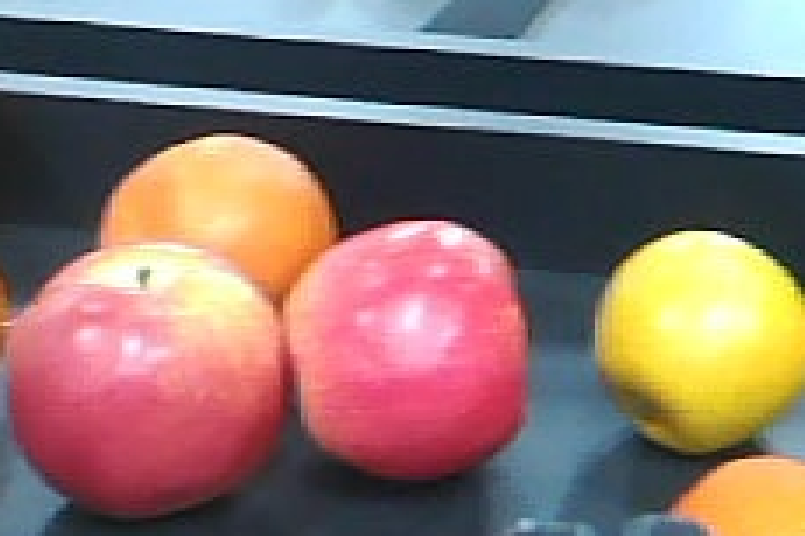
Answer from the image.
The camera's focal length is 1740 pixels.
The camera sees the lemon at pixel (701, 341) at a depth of 24.9 in.
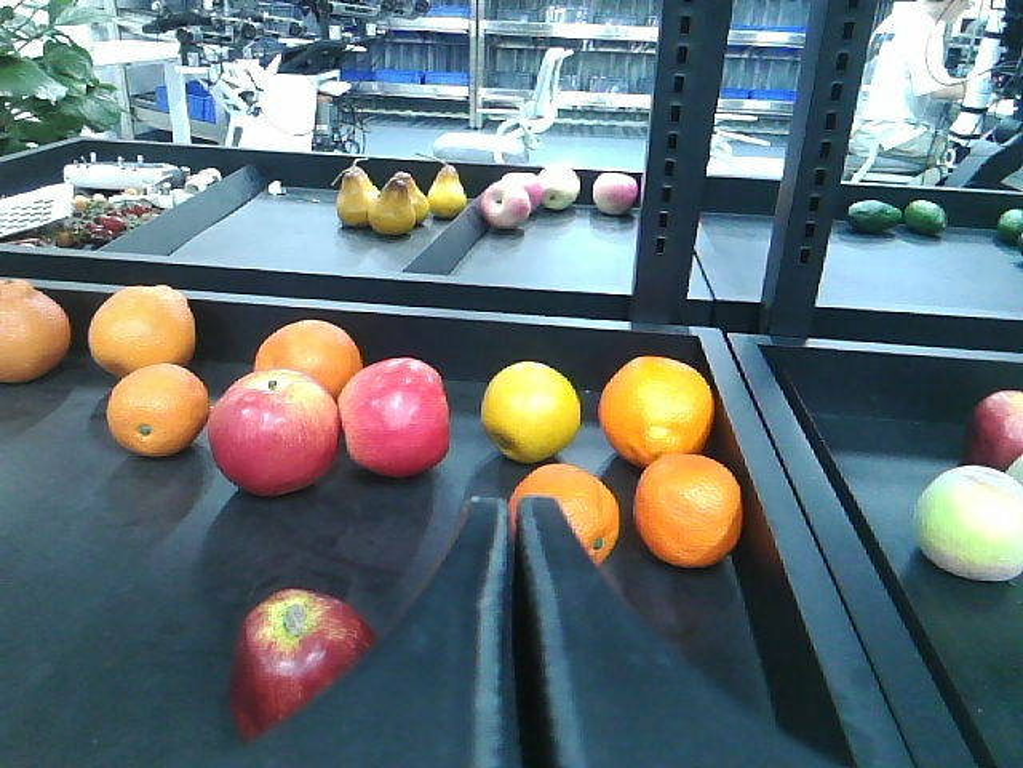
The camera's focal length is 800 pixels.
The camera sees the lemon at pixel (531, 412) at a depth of 24.9 in.
